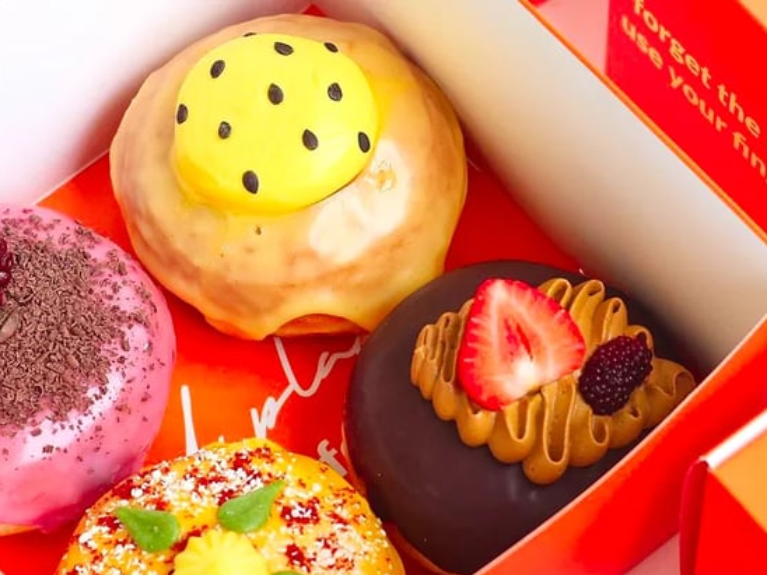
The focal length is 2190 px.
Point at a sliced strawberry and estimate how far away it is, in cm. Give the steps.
Location: (515, 343)
Edges: (466, 392), (556, 302)
Apparent size = sqrt((556 - 466)^2 + (392 - 302)^2) = 127 px
True size ≈ 3.0 cm
Depth = focal length * true size / apparent size = 2190 * 3.0 / 127 = 51.7 cm
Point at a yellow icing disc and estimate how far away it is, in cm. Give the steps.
Location: (273, 123)
Edges: (174, 147), (374, 100)
Apparent size = sqrt((374 - 174)^2 + (147 - 100)^2) = 205 px
True size ≈ 5.3 cm
Depth = focal length * true size / apparent size = 2190 * 5.3 / 205 = 56.6 cm
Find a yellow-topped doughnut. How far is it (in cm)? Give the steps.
Location: (303, 193)
Edges: (109, 168), (465, 185)
Apparent size = sqrt((465 - 109)^2 + (185 - 168)^2) = 356 px
True size ≈ 9.2 cm
Depth = focal length * true size / apparent size = 2190 * 9.2 / 356 = 56.6 cm
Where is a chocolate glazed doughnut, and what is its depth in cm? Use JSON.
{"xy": [431, 448], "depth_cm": 53.1}
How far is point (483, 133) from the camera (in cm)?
59.3
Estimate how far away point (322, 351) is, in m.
0.594
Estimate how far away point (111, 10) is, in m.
0.581
